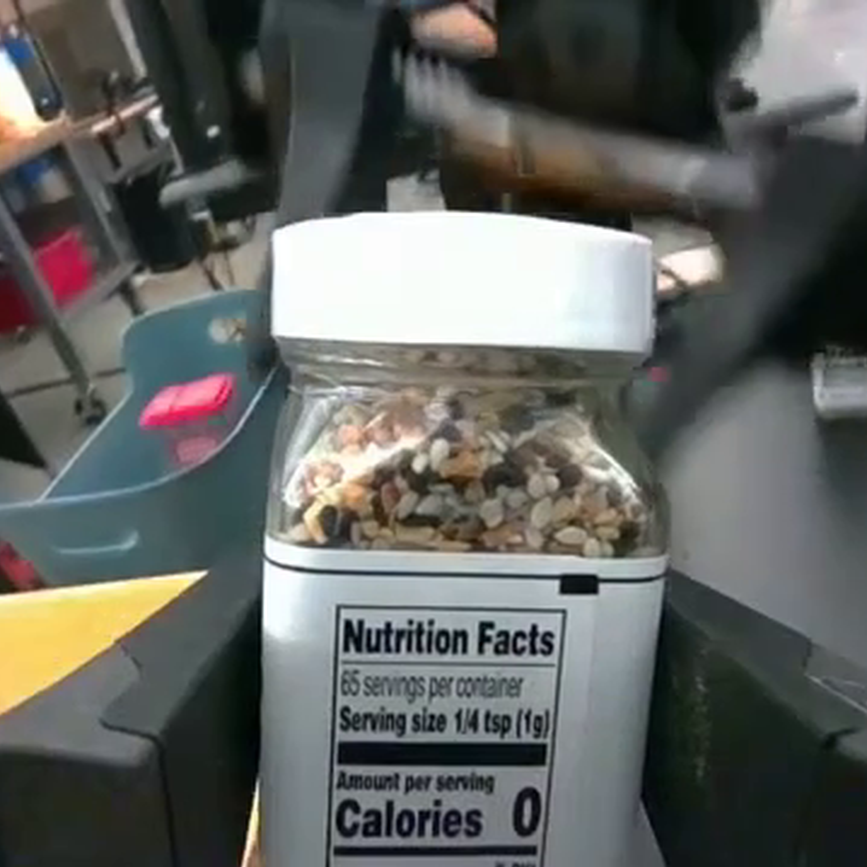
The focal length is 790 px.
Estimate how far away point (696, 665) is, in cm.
7.8
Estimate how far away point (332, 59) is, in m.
0.16
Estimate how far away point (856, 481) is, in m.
0.42
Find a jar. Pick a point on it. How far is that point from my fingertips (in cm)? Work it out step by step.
Where the fingertips would meet: at (441, 579), depth: about 11.0 cm
Jar: at (467, 510), depth: about 7.5 cm
Forward = object depth - fingertip depth = 7.5 - 11.0 = -3.5 cm
Right of the fingertips: about -0.1 cm
Down from the fingertips: about -1.2 cm
Total distance = sqrt(forward^2 + right^2 + down^2) = sqrt((-3.5)^2 + (-0.1)^2 + (-1.2)^2) = 3.7 cm
